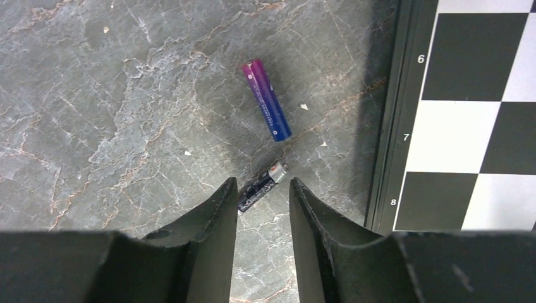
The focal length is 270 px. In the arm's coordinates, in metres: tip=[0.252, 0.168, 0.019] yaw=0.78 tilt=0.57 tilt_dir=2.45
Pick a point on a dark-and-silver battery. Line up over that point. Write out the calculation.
Dark-and-silver battery: pixel (274, 175)
Spot straight below the gripper: (264, 176)
Error right in the picture ≈ 0.006 m
Error up in the picture ≈ 0.002 m
Picture right, in the arm's axes = (cos(yaw), sin(yaw)) = (cos(0.78), sin(0.78)) = (0.711, 0.703)
Picture up, in the arm's axes = (-sin(yaw), cos(yaw)) = (-0.703, 0.711)
Move = error right × picture right + error up × picture up = 0.006 × (0.711, 0.703) + 0.002 × (-0.703, 0.711) = (0.003, 0.006) m
Goal = tip + move = (0.252, 0.168) + (0.003, 0.006) = (0.255, 0.174) m
Length of the move = √(0.003² + 0.006²) = 0.007 m
Lined up before the move (within 0.02 m)? 0.007 < 0.02, so yes
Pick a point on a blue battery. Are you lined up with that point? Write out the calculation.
Blue battery: pixel (253, 69)
Spot straight below the gripper: (264, 176)
Error right in the picture ≈ -0.005 m
Error up in the picture ≈ 0.059 m
Picture right, in the arm's axes = (cos(yaw), sin(yaw)) = (cos(0.78), sin(0.78)) = (0.711, 0.703)
Picture up, in the arm's axes = (-sin(yaw), cos(yaw)) = (-0.703, 0.711)
Move = error right × picture right + error up × picture up = -0.005 × (0.711, 0.703) + 0.059 × (-0.703, 0.711) = (-0.045, 0.038) m
Goal = tip + move = (0.252, 0.168) + (-0.045, 0.038) = (0.207, 0.206) m
Length of the move = √((-0.045)² + 0.038²) = 0.059 m
Lined up (within 0.02 m)? 0.059 ≥ 0.02, so no
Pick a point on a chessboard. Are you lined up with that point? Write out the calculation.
Chessboard: pixel (454, 180)
Spot straight below the gripper: (264, 176)
Error right in the picture ≈ 0.097 m
Error up in the picture ≈ 0.007 m
Picture right, in the arm's axes = (cos(yaw), sin(yaw)) = (cos(0.78), sin(0.78)) = (0.711, 0.703)
Picture up, in the arm's axes = (-sin(yaw), cos(yaw)) = (-0.703, 0.711)
Move = error right × picture right + error up × picture up = 0.097 × (0.711, 0.703) + 0.007 × (-0.703, 0.711) = (0.064, 0.073) m
Goal = tip + move = (0.252, 0.168) + (0.064, 0.073) = (0.316, 0.241) m
Length of the move = √(0.064² + 0.073²) = 0.097 m
Lined up (within 0.02 m)? 0.097 ≥ 0.02, so no
